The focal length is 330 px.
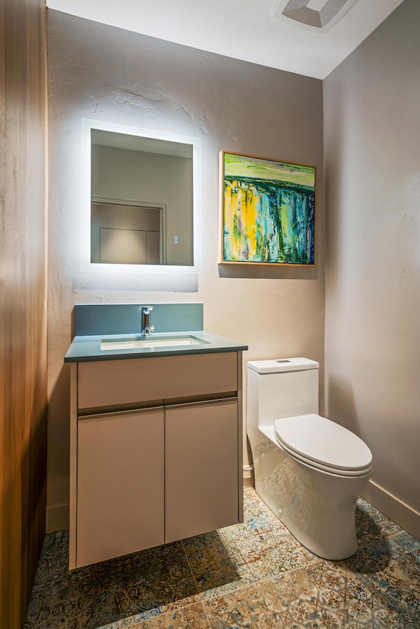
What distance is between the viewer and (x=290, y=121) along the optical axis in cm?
204

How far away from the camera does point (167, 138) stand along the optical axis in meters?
1.76

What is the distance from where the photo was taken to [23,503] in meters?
1.11

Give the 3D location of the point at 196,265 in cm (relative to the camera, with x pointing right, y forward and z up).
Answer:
(-7, 183, 27)

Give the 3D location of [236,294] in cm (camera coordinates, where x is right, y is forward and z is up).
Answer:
(15, 192, 11)

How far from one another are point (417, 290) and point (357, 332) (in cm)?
43

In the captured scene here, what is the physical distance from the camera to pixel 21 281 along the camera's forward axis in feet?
3.51

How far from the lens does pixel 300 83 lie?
206cm

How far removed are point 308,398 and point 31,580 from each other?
1460mm

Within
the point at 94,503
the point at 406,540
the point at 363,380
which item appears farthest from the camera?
the point at 363,380

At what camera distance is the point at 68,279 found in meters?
1.61

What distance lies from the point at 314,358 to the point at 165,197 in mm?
1334

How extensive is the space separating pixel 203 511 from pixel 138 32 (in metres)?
2.29

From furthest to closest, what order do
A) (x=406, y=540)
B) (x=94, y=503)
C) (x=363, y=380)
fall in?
(x=363, y=380) → (x=406, y=540) → (x=94, y=503)

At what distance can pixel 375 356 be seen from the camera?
176cm

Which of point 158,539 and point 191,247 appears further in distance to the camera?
point 191,247

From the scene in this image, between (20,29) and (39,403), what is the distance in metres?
1.32

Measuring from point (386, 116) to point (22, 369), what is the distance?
1.97 m

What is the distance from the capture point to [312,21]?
161 cm

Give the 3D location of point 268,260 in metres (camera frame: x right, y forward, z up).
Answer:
(0.34, 1.95, 0.32)

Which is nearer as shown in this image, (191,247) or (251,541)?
(251,541)

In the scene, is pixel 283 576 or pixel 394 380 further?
pixel 394 380

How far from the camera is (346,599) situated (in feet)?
3.95
